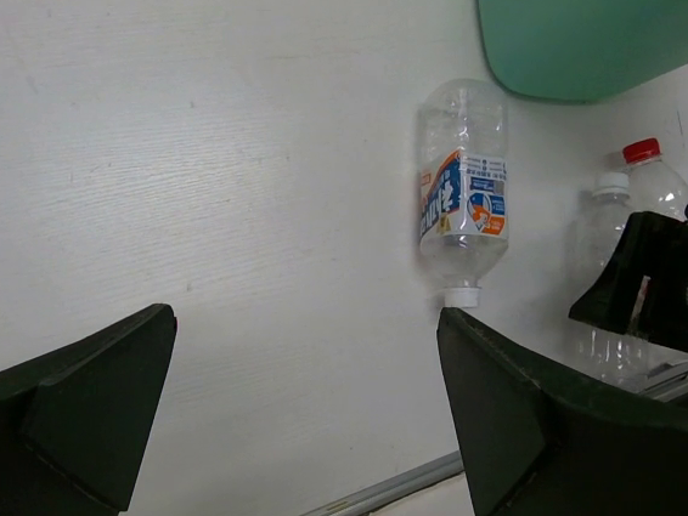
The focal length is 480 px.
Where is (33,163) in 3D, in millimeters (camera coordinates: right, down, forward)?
(-233, -71, 344)

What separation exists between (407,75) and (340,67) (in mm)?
68

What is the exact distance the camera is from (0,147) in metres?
0.338

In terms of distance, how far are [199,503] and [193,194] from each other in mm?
241

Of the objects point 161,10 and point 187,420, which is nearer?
point 187,420

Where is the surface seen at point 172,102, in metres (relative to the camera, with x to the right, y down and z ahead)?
(-0.141, -0.127, 0.383)

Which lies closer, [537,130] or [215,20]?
[215,20]

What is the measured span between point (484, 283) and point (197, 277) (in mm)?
266

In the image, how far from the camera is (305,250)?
407 millimetres

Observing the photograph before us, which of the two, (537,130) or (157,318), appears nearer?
(157,318)

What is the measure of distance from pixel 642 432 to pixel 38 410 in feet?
0.293

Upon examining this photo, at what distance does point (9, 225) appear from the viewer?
0.334 meters

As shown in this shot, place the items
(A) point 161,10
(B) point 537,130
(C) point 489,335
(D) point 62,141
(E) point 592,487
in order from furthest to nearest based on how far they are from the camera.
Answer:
(B) point 537,130
(A) point 161,10
(D) point 62,141
(C) point 489,335
(E) point 592,487

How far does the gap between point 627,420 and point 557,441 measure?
0.048 feet

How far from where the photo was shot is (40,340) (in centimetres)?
33.3

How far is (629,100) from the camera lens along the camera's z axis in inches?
21.86

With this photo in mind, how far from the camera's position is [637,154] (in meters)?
0.517

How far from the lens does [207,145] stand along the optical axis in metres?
0.389

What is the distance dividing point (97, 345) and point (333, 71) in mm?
384

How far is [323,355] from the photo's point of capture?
403 millimetres

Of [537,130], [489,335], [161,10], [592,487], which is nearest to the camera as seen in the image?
[592,487]

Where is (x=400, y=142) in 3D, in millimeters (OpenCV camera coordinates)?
(52, -108, 450)

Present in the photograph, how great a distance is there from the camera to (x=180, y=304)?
0.368 m
